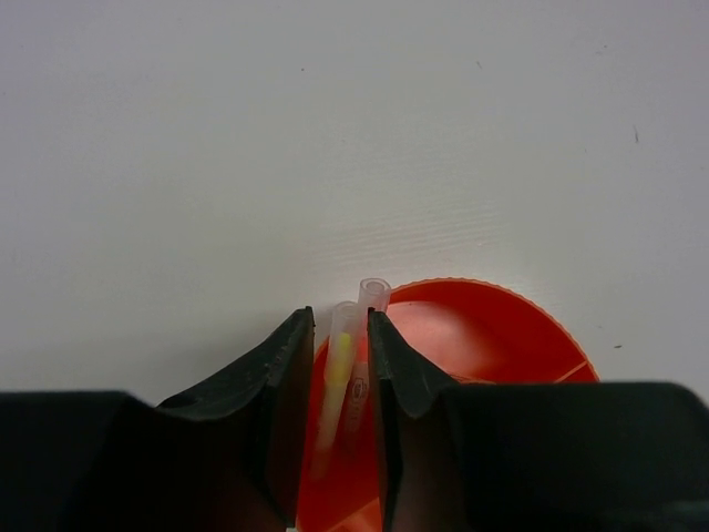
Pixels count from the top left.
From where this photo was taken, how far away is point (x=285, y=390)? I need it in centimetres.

About 9.6 centimetres.

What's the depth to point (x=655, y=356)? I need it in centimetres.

About 30.0 centimetres.

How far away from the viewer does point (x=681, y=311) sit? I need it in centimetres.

About 30.9 centimetres.

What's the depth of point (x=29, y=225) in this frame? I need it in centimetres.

About 27.6 centimetres.

